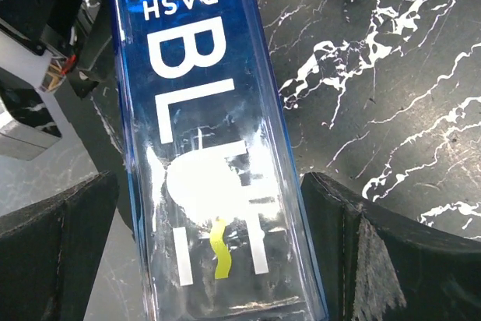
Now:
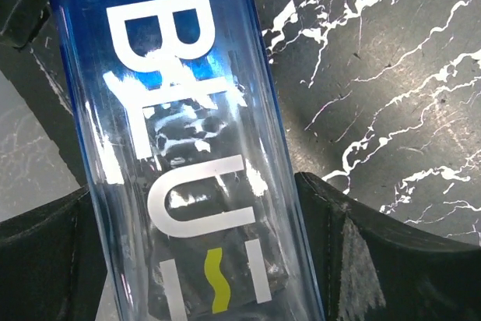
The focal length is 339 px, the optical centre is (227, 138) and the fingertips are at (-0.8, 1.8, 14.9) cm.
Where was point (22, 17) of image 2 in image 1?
[94, 71]
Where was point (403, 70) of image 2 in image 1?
[415, 113]
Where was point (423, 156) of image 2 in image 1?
[440, 192]
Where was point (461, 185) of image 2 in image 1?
[479, 220]
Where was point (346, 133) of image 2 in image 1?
[365, 170]
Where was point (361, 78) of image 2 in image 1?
[377, 120]
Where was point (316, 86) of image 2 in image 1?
[336, 128]
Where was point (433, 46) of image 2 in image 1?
[441, 91]
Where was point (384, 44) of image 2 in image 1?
[396, 90]
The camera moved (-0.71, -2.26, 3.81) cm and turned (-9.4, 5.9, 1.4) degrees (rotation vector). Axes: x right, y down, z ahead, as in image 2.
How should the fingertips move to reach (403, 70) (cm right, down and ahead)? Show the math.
In image 1: (415, 113)
Lens distortion: small
Without the rotation = (415, 113) rotated by (9.4, -5.9, -1.4) degrees = (375, 54)
Parallax in x = 375 - 403 = -28 px
Pixels from centre = 375 - 227 = 148 px
Depth = (focal length * move right - pixels from centre * move ahead) / parallax = (339 * (-0.71) - 148 * 3.81) / (-28) = (-240.69 - 563.88) / (-28) = -804.57 / (-28) = 28.7 cm
Right of the camera = (x - centre x) * depth / focal length = (403 - 227) * 28.7 / 339 = 14.9 cm
Down from the camera = (y - centre y) * depth / focal length = (70 - 138) * 28.7 / 339 = -5.8 cm
From the fingertips = (right, down, depth) - fingertips = (14.9, -5.8, 28.7) - (-0.8, 1.8, 14.9) = (15.7, -7.6, 13.8) cm
Would closing now pinch that exact spot? no
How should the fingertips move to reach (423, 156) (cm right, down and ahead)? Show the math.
In image 1: (440, 192)
Lens distortion: small
Without the rotation = (440, 192) rotated by (9.4, -5.9, -1.4) degrees = (393, 130)
Parallax in x = 393 - 423 = -30 px
Pixels from centre = 393 - 227 = 166 px
Depth = (focal length * move right - pixels from centre * move ahead) / parallax = (339 * (-0.71) - 166 * 3.81) / (-30) = (-240.69 - 632.46) / (-30) = -873.15 / (-30) = 29.1 cm
Right of the camera: about 17.0 cm
Down from the camera: about 1.6 cm
From the fingertips = (right, down, depth) - fingertips = (17.0, 1.6, 29.1) - (-0.8, 1.8, 14.9) = (17.8, -0.2, 14.2) cm
Would closing now pinch that exact spot? no
